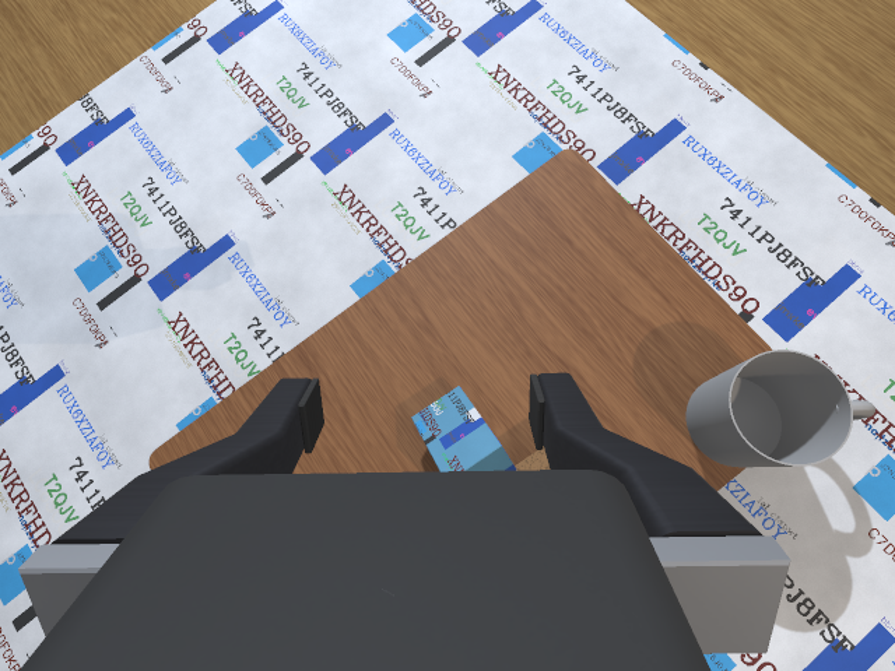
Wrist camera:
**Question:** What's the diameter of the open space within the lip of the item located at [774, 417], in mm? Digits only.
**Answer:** 68

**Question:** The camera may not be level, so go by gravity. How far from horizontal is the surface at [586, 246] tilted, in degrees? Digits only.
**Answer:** 0

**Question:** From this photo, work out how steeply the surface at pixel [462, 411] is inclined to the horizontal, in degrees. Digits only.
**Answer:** 38

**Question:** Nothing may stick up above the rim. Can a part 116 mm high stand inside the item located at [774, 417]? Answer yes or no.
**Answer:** No.

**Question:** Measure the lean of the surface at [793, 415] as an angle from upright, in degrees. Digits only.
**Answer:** 1

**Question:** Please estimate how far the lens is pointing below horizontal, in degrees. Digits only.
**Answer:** 74

